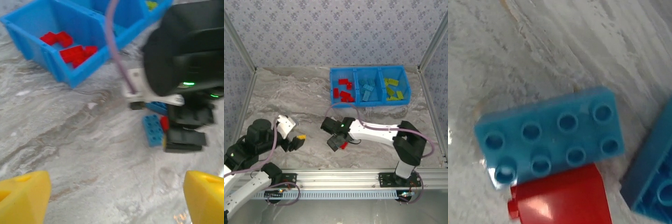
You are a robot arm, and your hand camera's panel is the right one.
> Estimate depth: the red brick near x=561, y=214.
approximately 116 mm
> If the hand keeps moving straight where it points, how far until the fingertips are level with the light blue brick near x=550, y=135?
approximately 34 mm
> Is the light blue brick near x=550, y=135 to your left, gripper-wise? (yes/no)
yes
